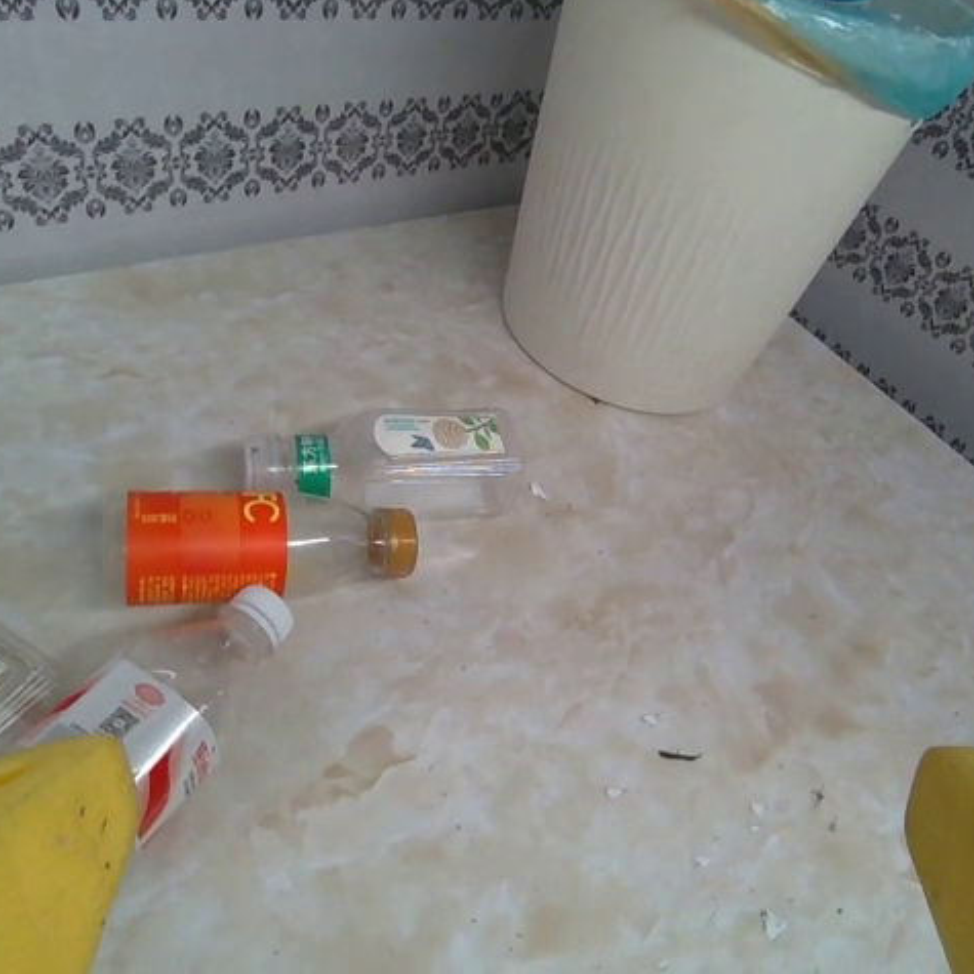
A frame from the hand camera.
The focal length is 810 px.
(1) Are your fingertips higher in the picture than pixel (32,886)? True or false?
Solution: True.
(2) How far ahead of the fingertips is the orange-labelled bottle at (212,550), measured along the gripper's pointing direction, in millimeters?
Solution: Close to 270 millimeters.
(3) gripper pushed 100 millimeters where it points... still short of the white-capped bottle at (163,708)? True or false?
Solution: True
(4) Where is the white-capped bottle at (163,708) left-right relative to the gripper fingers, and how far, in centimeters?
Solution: From here, 14.7 centimeters to the left.
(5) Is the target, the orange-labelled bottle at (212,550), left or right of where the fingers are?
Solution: Should be left.
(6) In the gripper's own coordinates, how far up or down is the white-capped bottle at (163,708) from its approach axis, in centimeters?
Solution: The up/down move of the end effector in its own frame that lines it up with the white-capped bottle at (163,708) is 15.4 centimeters down.
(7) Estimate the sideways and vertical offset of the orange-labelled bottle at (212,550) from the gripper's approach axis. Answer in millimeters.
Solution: It's 151 millimeters to the left and 128 millimeters down.
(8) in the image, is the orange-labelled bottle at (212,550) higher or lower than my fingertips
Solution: The orange-labelled bottle at (212,550) is higher in the image.
